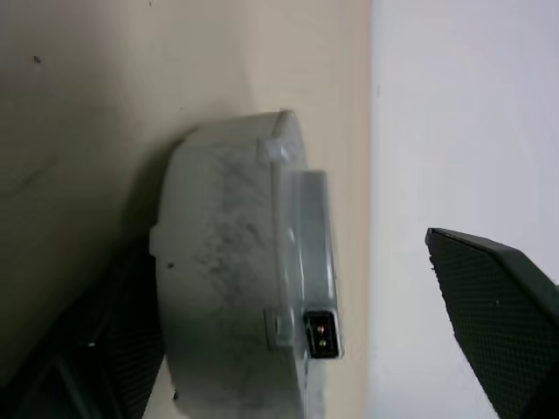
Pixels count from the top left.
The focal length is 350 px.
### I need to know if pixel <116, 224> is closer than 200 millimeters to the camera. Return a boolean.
true

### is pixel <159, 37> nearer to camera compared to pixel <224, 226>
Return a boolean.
false

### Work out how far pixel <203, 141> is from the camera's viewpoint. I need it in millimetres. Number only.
77

